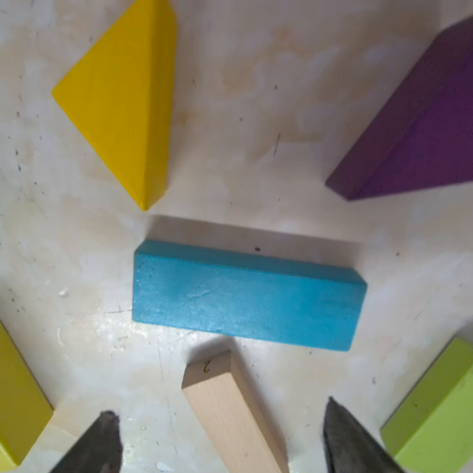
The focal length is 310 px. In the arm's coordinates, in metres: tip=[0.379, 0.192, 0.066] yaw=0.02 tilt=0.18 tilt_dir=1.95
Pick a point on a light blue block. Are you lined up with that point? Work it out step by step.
Light blue block: pixel (203, 289)
Going straight down, the gripper lands at: (232, 332)
Offset right in the picture: about -0.010 m
Offset up in the picture: about 0.027 m
Picture right, in the arm's axes = (cos(yaw), sin(yaw)) = (cos(0.02), sin(0.02)) = (1.000, 0.020)
Picture up, in the arm's axes = (-sin(yaw), cos(yaw)) = (-0.020, 1.000)
Move = offset right * picture right + offset up * picture up = -0.010 * (1.000, 0.020) + 0.027 * (-0.020, 1.000) = (-0.011, 0.027) m
Target = tip + move = (0.379, 0.192) + (-0.011, 0.027) = (0.368, 0.219) m
Length of the move = sqrt((-0.011)^2 + 0.027^2) = 0.029 m
Lined up (within 0.02 m)? 0.029 >= 0.02, so no
